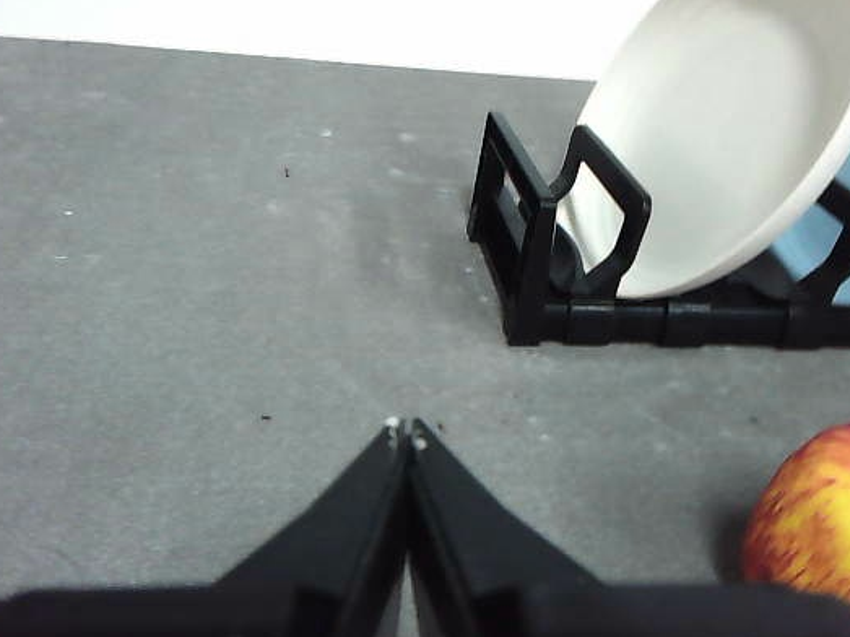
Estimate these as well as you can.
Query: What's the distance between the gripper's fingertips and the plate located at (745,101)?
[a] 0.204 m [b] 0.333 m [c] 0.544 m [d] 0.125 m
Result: b
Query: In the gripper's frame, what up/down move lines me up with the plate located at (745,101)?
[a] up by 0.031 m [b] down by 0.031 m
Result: a
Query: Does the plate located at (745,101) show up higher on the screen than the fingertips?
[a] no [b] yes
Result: b
